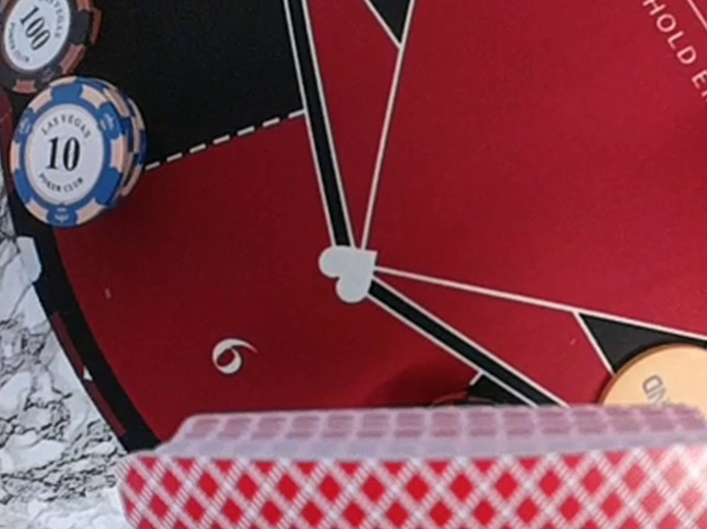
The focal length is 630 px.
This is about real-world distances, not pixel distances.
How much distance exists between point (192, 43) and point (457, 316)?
109 millimetres

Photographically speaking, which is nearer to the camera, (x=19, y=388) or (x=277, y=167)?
(x=277, y=167)

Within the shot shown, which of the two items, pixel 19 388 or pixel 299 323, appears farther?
pixel 19 388

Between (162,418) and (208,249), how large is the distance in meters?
0.056

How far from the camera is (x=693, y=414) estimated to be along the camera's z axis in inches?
2.17

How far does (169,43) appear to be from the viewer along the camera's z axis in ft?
0.565

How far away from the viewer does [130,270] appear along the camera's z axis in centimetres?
18.2

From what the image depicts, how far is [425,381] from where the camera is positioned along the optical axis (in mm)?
172

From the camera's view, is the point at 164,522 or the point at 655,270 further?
the point at 655,270

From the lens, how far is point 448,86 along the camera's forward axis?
0.162 meters

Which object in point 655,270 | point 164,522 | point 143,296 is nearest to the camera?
point 164,522

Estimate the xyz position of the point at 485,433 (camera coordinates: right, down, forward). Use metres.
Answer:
(0.012, 0.016, 0.056)

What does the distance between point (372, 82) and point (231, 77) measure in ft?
0.132

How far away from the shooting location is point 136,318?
184 millimetres

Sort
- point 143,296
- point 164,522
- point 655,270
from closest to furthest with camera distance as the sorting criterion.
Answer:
point 164,522 → point 655,270 → point 143,296

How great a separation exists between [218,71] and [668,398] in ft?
0.518

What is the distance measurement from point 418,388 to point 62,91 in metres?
0.132

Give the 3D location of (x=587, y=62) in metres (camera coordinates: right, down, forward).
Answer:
(0.061, -0.055, 0.155)

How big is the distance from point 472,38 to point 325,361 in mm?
98

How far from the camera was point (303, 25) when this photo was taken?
0.166 meters

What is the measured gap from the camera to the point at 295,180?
171 mm

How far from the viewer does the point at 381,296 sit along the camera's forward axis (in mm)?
171

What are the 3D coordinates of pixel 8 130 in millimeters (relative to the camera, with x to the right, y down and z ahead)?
(-115, -45, 185)
